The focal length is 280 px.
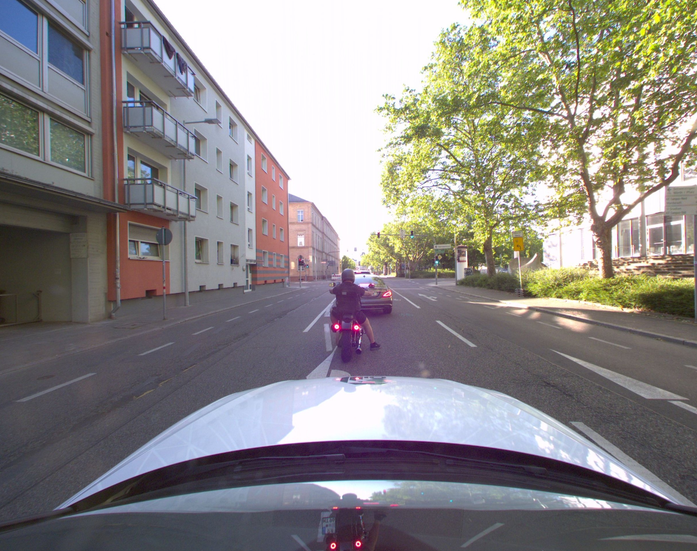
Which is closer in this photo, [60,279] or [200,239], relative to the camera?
[60,279]

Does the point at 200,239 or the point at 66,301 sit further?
the point at 200,239

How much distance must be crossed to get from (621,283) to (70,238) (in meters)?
18.9

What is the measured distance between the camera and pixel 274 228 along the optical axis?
27.4 meters

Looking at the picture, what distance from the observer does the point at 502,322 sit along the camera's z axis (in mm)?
8200

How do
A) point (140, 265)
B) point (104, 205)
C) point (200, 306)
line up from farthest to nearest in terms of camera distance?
point (200, 306) → point (140, 265) → point (104, 205)

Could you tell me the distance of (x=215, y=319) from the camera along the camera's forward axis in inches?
405

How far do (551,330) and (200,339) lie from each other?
8745mm

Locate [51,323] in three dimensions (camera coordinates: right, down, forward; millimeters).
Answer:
(-9279, 1460, 9180)

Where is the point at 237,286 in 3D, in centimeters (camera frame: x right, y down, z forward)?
(-745, 71, 1918)

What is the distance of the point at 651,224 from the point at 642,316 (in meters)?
19.6

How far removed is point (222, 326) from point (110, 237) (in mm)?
5200

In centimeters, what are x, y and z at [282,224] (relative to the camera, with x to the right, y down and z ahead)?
(-693, -533, 2959)

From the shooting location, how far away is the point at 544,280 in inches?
520

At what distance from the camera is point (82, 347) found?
6.74 metres

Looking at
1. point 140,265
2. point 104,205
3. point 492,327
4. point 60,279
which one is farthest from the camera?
point 140,265

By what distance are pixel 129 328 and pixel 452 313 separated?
1028 cm

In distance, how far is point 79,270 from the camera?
9250 millimetres

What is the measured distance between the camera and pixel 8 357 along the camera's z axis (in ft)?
19.4

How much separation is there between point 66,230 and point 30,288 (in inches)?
93.0

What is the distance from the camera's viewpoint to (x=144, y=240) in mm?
11598

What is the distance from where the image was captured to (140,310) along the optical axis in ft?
37.0

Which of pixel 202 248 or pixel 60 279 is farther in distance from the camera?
pixel 202 248
